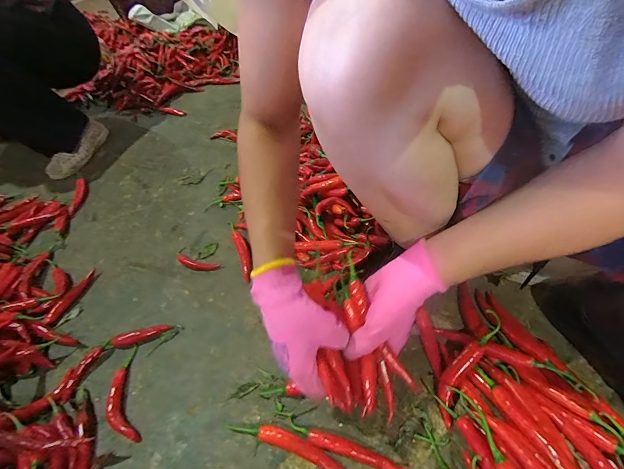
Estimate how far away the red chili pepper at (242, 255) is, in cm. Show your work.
Edges: (234, 228), (249, 281)
Physical size ~ 10.8 cm
Size in the image = sqrt((249 - 234)**2 + (281 - 228)**2) = 55 px
Focal length ~ 330 px
Depth = focal length * physical size / size in the image = 330 * 10.8 / 55 = 64.8 cm
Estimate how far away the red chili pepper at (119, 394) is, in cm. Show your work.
Edges: (134, 346), (137, 443)
Physical size ~ 14.0 cm
Size in the image = sqrt((137 - 134)**2 + (443 - 346)**2) = 97 px
Depth = focal length * physical size / size in the image = 330 * 14.0 / 97 = 47.6 cm
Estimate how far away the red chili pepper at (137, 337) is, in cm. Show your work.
Edges: (109, 345), (174, 326)
Physical size ~ 10.9 cm
Size in the image = sqrt((174 - 109)**2 + (345 - 326)**2) = 68 px
Depth = focal length * physical size / size in the image = 330 * 10.9 / 68 = 52.9 cm
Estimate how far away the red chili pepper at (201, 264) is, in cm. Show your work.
Edges: (177, 255), (220, 268)
Physical size ~ 8.9 cm
Size in the image = sqrt((220 - 177)**2 + (268 - 255)**2) = 45 px
Depth = focal length * physical size / size in the image = 330 * 8.9 / 45 = 65.3 cm
